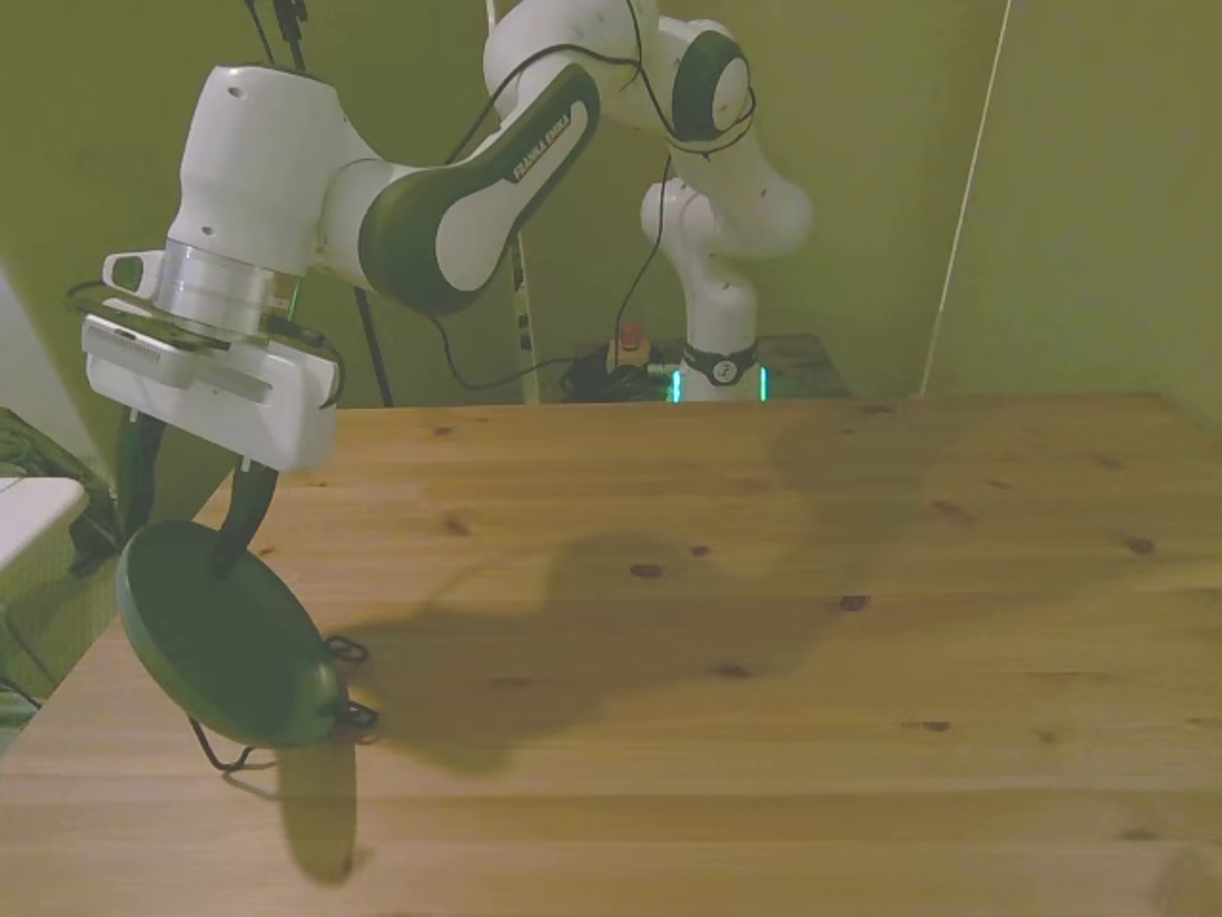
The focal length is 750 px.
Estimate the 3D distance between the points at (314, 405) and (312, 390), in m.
0.010
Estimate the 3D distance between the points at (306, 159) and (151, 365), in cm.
18.3
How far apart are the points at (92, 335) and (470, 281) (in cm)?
27.7
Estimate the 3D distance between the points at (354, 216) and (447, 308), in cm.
8.6
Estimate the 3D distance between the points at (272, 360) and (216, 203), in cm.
10.1
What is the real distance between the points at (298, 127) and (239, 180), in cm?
5.1
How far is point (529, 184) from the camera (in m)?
0.558
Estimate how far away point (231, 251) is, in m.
0.476
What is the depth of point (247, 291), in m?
0.486
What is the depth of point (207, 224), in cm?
47.2
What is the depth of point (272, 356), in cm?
48.9
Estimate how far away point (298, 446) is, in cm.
49.0
